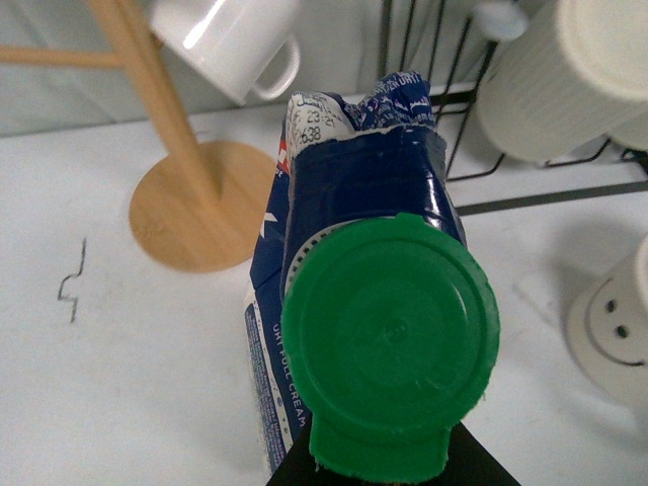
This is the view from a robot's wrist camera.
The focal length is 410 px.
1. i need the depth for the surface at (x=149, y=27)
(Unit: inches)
Depth: 7.9 inches.
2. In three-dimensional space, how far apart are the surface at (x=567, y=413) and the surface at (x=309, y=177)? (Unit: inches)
approx 10.0 inches
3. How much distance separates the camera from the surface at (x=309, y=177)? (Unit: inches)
The camera is 2.9 inches from the surface at (x=309, y=177).
